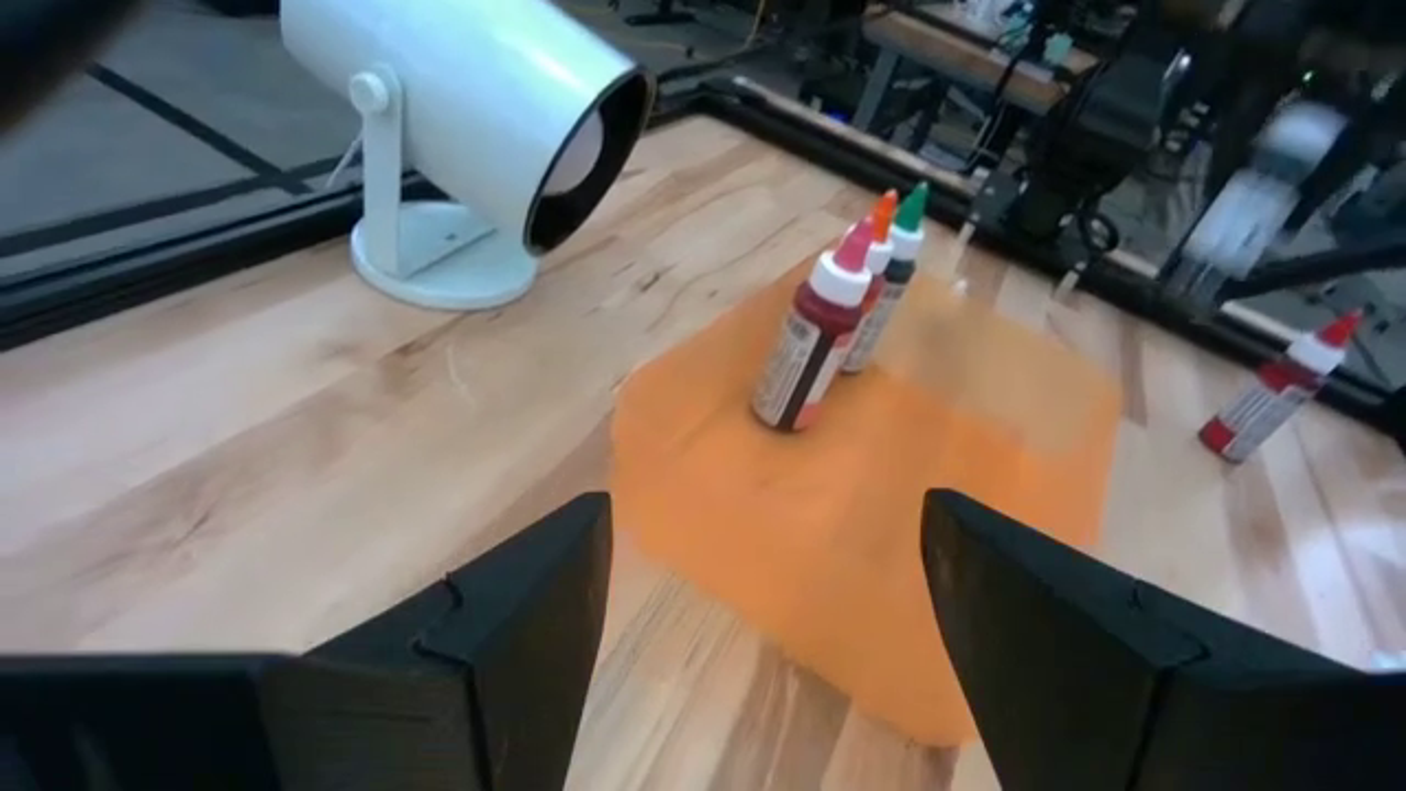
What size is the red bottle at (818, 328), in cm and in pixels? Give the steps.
True span ≈ 11.7 cm
Edges: (779, 427), (861, 223)
Span in the image = √((861 - 779)² + (427 - 223)²) = 220 px
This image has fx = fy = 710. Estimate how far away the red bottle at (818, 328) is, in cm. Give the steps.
Distance from the camera = focal length · true span / span in the image = 710 · 11.7 / 220 = 37.8 cm
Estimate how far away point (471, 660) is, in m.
0.060
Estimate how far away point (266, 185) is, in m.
2.012
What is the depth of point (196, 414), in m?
0.302
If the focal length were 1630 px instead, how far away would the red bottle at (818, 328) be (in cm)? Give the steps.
Distance from the camera = focal length · true span / span in the image = 1630 · 11.7 / 220 = 86.7 cm
